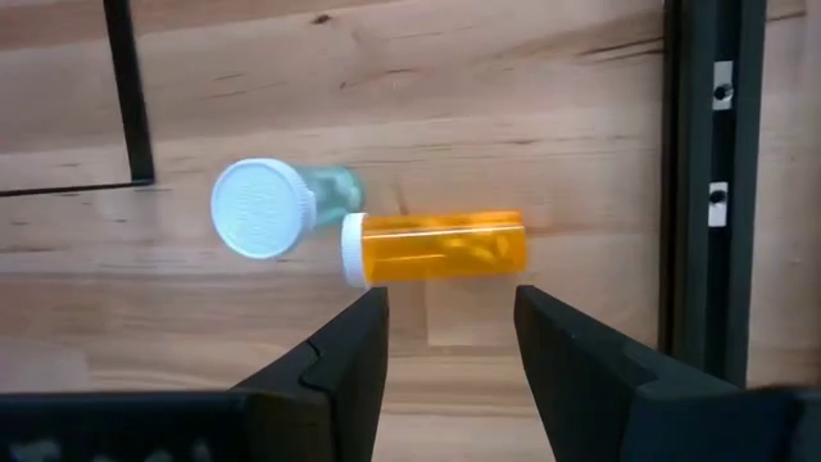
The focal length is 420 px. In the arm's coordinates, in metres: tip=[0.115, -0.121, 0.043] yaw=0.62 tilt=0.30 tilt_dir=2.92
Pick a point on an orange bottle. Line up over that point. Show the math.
Orange bottle: pixel (436, 247)
Spot straight below the gripper: (471, 268)
Error right in the picture ≈ -0.012 m
Error up in the picture ≈ 0.007 m
Picture right, in the arm's axes = (cos(yaw), sin(yaw)) = (cos(0.62), sin(0.62)) = (0.814, 0.581)
Picture up, in the arm's axes = (-sin(yaw), cos(yaw)) = (-0.581, 0.814)
Move = error right · picture right + error up · picture up = -0.012 · (0.814, 0.581) + 0.007 · (-0.581, 0.814) = (-0.014, -0.001) m
Target = tip + move = (0.115, -0.121) + (-0.014, -0.001) = (0.101, -0.122) m
Length of the move = √((-0.014)² + (-0.001)²) = 0.014 m
Lined up to begin with (within 0.02 m)? 0.014 < 0.02, so yes
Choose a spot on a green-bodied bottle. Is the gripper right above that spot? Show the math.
Green-bodied bottle: pixel (268, 204)
Spot straight below the gripper: (471, 268)
Error right in the picture ≈ -0.049 m
Error up in the picture ≈ 0.025 m
Picture right, in the arm's axes = (cos(yaw), sin(yaw)) = (cos(0.62), sin(0.62)) = (0.814, 0.581)
Picture up, in the arm's axes = (-sin(yaw), cos(yaw)) = (-0.581, 0.814)
Move = error right · picture right + error up · picture up = -0.049 · (0.814, 0.581) + 0.025 · (-0.581, 0.814) = (-0.054, -0.008) m
Target = tip + move = (0.115, -0.121) + (-0.054, -0.008) = (0.061, -0.129) m
Length of the move = √((-0.054)² + (-0.008)²) = 0.055 m
Lined up (within 0.02 m)? 0.055 ≥ 0.02, so no
